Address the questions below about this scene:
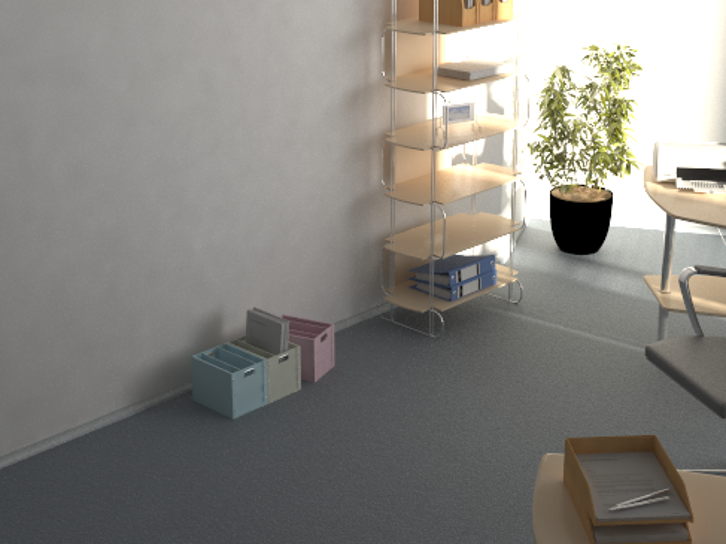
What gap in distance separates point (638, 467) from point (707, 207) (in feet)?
7.77

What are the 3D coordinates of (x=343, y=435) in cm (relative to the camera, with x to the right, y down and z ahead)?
(-7, 62, 508)

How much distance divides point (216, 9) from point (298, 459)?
68.8 inches

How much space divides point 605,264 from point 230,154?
94.0 inches

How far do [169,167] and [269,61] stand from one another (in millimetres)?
633

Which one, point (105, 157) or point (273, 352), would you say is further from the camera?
point (273, 352)

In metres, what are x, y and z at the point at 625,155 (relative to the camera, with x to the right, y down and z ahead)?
(1.45, -0.64, 7.30)

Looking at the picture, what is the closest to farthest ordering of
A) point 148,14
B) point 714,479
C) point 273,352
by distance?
point 714,479, point 148,14, point 273,352

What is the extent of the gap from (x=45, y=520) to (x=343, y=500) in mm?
1015

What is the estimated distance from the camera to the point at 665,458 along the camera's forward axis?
3.18 metres

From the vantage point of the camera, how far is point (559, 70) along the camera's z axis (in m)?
6.54

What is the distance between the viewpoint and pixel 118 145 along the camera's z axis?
4898 mm

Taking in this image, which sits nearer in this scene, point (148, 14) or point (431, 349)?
point (148, 14)

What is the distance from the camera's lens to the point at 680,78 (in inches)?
278

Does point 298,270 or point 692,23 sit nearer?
point 298,270

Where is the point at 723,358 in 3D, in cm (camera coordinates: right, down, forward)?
(120, 28, 443)

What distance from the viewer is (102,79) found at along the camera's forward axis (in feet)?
15.7

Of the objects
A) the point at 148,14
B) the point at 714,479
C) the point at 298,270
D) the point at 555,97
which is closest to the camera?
the point at 714,479

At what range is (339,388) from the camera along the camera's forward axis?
547 centimetres

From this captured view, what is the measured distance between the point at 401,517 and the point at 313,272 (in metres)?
1.60

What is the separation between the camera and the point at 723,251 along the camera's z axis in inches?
277

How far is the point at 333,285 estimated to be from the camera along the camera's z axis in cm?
597

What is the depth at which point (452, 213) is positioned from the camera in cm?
648
